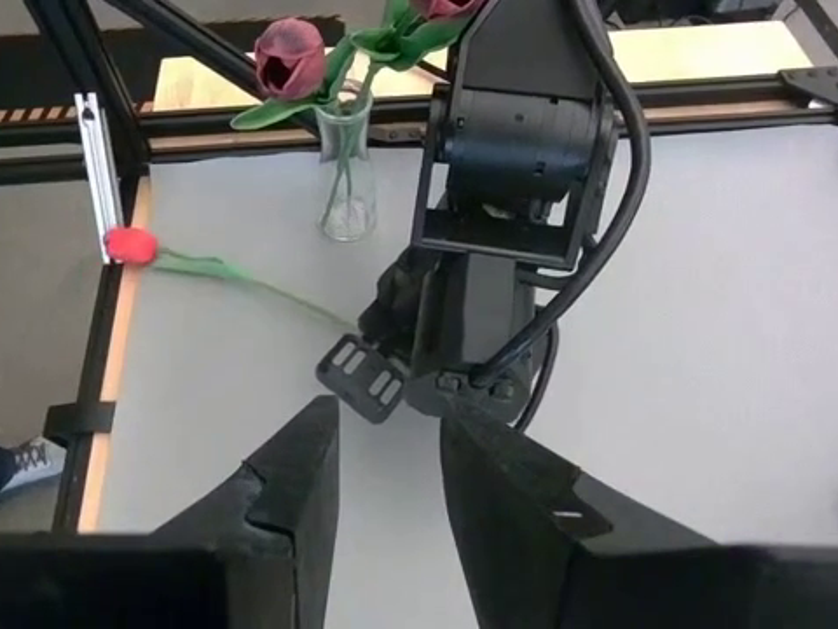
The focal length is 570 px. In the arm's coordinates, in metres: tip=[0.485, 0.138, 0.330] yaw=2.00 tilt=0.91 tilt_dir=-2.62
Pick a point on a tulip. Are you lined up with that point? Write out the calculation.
Tulip: pixel (288, 44)
Going straight down, the gripper lands at: (405, 590)
Gap right in the picture ≈ -0.037 m
Gap up in the picture ≈ 0.179 m
Picture right, in the arm's axes = (cos(yaw), sin(yaw)) = (cos(2.00), sin(2.00)) = (-0.416, 0.909)
Picture up, in the arm's axes = (-sin(yaw), cos(yaw)) = (-0.909, -0.416)
Move = gap right · picture right + gap up · picture up = -0.037 · (-0.416, 0.909) + 0.179 · (-0.909, -0.416) = (-0.147, -0.108) m
Goal = tip + move = (0.485, 0.138) + (-0.147, -0.108) = (0.338, 0.030) m
Length of the move = √((-0.147)² + (-0.108)²) = 0.182 m
Lined up (within 0.02 m)? 0.182 ≥ 0.02, so no
